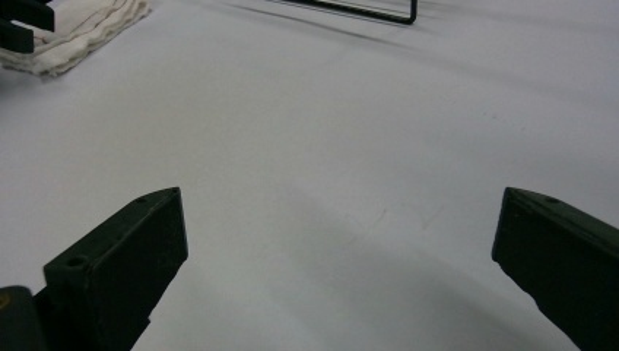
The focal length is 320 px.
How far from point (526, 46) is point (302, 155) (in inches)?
6.05

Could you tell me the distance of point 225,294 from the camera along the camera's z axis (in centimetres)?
14.0

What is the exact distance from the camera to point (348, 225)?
5.79 inches

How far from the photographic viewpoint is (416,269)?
0.128 metres

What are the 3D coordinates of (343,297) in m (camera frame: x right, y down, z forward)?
(0.014, 0.049, 0.128)

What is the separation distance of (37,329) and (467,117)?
18.4 cm

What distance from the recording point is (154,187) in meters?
0.190

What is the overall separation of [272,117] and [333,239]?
3.78 inches

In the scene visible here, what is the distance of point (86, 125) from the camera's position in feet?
0.820

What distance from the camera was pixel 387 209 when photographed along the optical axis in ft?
0.484

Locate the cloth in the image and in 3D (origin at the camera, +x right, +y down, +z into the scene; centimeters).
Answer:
(81, 28), at (-26.0, -16.7, 35.9)

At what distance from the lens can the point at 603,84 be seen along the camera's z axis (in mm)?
163

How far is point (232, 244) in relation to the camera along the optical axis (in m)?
0.155

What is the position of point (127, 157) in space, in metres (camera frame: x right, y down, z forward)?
(-0.123, -0.012, 0.214)

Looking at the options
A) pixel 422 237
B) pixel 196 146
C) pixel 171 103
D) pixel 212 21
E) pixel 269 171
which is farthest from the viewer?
pixel 212 21

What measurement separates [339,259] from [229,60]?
0.195 m

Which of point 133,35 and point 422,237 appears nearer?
point 422,237

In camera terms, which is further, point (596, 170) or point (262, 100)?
point (262, 100)
